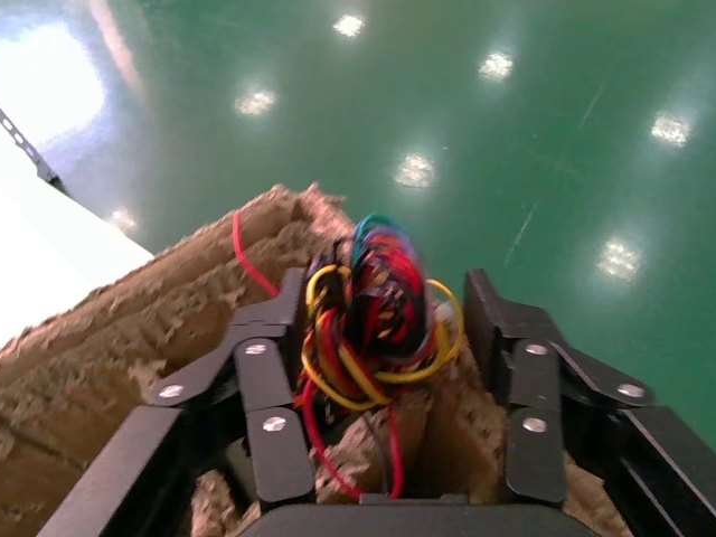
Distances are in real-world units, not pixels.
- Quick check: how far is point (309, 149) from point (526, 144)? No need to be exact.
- 0.7 metres
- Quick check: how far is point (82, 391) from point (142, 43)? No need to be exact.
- 2.5 metres
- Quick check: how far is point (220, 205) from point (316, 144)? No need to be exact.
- 0.4 metres
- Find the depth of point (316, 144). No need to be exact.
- 1.7 metres
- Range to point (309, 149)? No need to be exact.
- 1.7 metres
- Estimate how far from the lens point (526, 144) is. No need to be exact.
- 1.6 metres
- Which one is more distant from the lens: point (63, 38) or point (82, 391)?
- Point (63, 38)
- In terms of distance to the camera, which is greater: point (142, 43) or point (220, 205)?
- Point (142, 43)
